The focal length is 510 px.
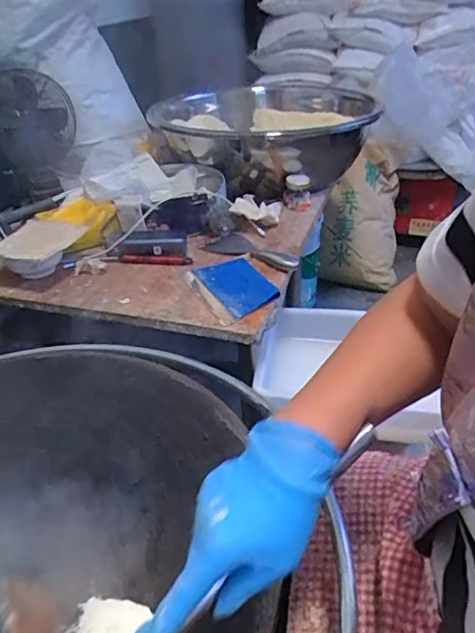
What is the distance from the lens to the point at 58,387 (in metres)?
0.677

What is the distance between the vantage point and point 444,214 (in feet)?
6.466

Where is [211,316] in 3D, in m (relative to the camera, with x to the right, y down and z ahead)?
(-0.043, 0.001, 0.828)

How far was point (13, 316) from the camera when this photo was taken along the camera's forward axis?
0.936 meters

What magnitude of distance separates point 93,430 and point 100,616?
0.217 m

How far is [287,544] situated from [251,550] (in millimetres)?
25

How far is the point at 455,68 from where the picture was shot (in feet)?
5.672

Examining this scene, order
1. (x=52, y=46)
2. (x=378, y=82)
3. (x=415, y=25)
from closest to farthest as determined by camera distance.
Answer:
(x=52, y=46)
(x=378, y=82)
(x=415, y=25)

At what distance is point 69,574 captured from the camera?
0.458 metres

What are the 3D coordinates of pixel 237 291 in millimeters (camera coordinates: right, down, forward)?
(-1, -43, 884)

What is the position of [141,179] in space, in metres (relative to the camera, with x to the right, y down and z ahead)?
(-0.217, -0.310, 1.160)

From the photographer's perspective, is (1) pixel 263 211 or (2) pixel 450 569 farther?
(1) pixel 263 211

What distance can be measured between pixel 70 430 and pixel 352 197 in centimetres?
140.8

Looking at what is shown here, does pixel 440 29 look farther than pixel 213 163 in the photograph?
Yes

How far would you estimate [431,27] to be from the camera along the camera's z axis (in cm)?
179.5

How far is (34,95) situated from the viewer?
1.217 meters

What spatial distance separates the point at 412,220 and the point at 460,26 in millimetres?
661

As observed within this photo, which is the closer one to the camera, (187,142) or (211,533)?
(211,533)

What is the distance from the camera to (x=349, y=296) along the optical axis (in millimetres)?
1794

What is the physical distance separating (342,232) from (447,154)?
439 mm

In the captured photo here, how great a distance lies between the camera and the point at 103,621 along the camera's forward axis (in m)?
0.420

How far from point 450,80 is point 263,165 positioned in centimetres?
94.5

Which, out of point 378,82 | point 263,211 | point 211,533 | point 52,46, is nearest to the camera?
point 211,533
